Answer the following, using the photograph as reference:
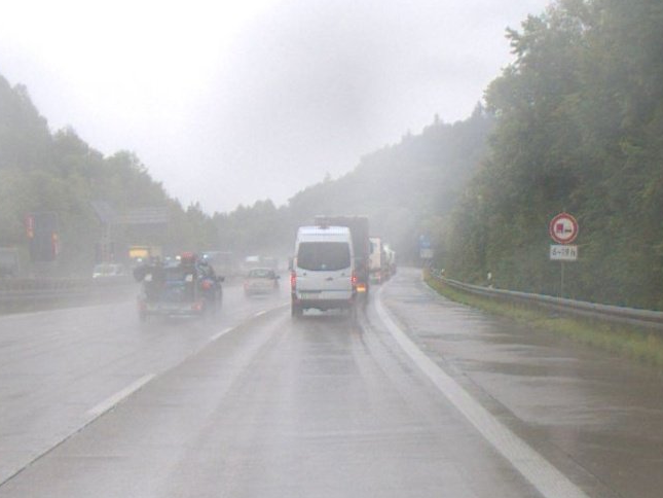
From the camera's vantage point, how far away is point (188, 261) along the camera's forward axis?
4340 cm

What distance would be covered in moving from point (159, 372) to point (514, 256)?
22802 millimetres

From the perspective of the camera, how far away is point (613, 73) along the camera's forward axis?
43.9 m

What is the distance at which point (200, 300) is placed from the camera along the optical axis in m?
43.2

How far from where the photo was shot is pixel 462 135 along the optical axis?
44516mm

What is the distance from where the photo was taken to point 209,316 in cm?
4300

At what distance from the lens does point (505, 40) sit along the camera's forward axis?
44.2 meters

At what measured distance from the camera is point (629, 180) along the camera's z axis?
4969 cm

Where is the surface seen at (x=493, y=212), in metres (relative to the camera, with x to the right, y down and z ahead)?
(4.36, -0.94, 44.53)

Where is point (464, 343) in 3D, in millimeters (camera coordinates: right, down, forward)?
(3576, 2398, 44538)

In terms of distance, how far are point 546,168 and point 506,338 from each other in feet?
14.7

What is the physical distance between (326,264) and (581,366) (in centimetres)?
838

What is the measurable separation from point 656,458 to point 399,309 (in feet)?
25.6

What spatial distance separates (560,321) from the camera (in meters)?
40.1

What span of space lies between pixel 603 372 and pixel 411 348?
5175 mm

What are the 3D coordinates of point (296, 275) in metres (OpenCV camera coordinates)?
(-1.01, 0.74, 48.56)

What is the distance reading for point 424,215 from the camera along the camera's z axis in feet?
147

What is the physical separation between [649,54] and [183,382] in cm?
2166
